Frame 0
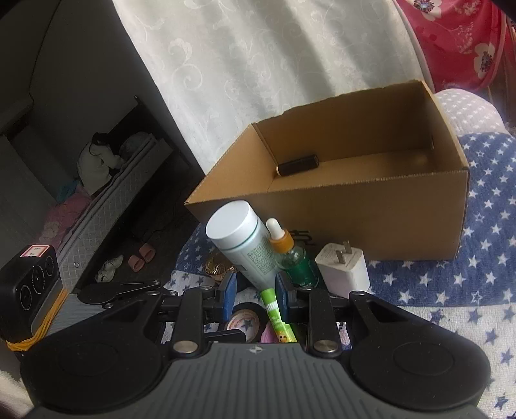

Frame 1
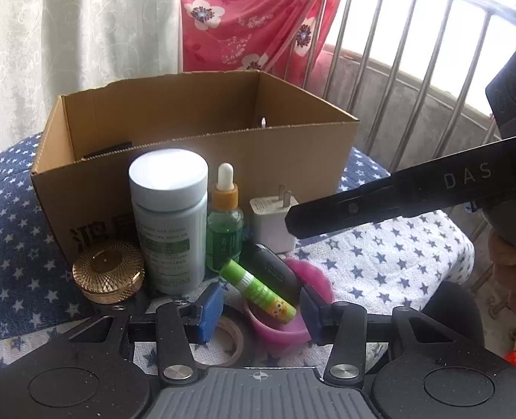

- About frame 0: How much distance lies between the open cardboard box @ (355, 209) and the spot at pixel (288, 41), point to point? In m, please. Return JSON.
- {"value_m": 0.833}
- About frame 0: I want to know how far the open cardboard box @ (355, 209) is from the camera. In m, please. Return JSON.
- {"value_m": 0.201}
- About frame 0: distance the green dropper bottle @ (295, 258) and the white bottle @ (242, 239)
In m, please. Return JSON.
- {"value_m": 0.053}
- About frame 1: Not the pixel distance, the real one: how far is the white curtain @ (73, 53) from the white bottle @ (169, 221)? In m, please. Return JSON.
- {"value_m": 0.902}
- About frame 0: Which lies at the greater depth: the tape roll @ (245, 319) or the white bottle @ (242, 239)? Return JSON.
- {"value": "tape roll"}
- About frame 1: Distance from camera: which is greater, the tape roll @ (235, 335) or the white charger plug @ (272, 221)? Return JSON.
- {"value": "white charger plug"}
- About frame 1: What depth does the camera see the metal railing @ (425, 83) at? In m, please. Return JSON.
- {"value_m": 0.809}
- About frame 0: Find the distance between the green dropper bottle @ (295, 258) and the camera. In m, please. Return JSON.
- {"value_m": 0.223}
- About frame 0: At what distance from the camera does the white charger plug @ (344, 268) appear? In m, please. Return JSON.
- {"value_m": 0.198}
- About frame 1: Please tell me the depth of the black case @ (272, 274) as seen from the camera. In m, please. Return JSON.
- {"value_m": 0.169}
